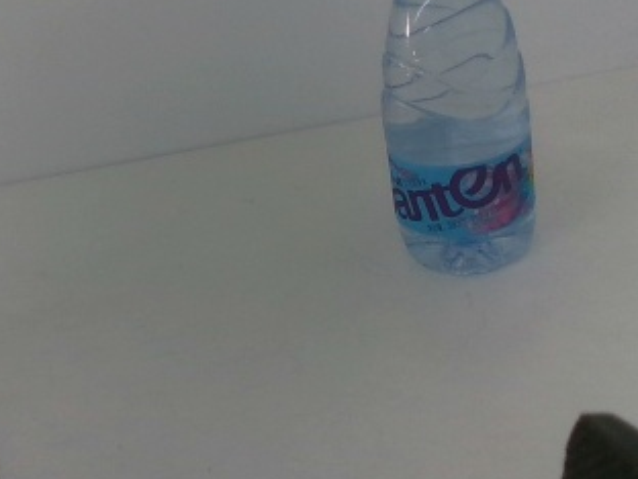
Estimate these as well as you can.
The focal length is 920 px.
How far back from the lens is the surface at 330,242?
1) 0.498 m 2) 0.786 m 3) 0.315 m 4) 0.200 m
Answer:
1) 0.498 m
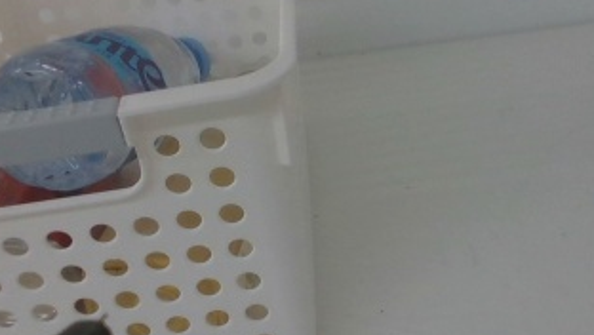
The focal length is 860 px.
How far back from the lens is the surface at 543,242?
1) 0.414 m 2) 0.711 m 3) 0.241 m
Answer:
1) 0.414 m
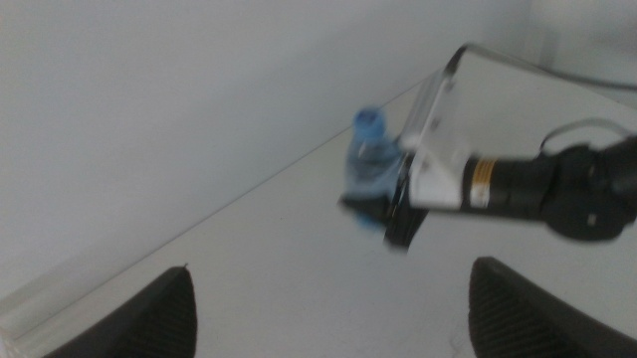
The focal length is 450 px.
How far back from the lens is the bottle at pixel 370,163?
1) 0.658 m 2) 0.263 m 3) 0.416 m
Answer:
3) 0.416 m
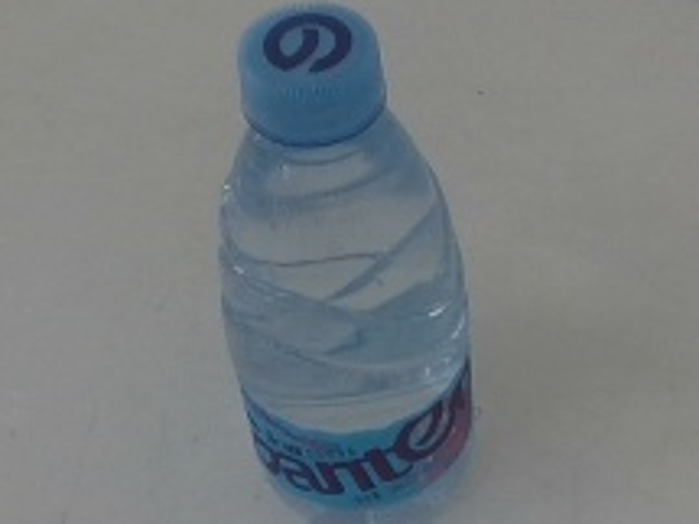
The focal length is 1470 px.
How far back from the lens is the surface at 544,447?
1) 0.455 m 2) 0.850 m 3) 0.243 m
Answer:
1) 0.455 m
